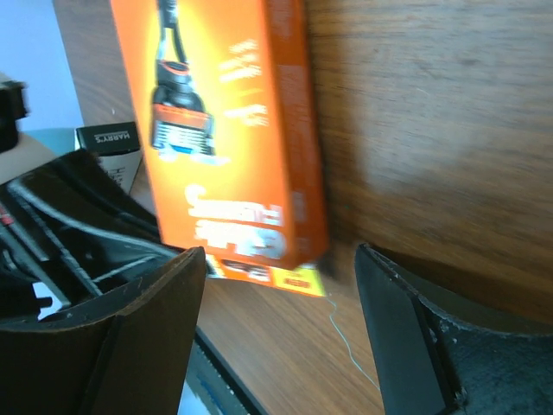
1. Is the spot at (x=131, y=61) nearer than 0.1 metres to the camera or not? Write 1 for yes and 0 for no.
0
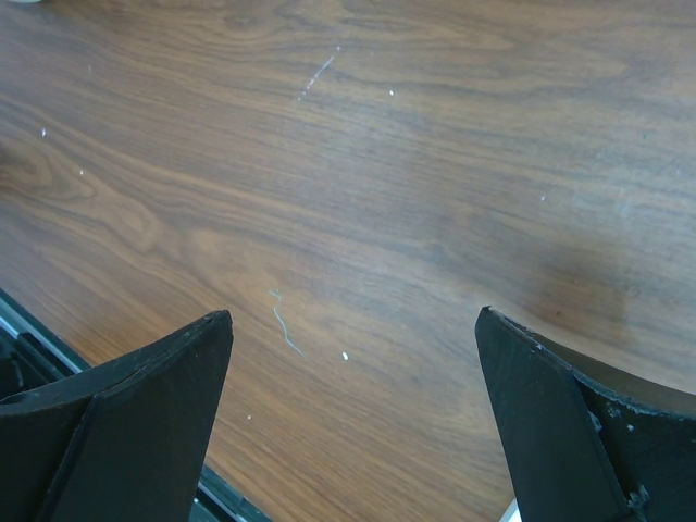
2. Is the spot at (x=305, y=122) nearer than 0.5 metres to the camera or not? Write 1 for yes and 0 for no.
1
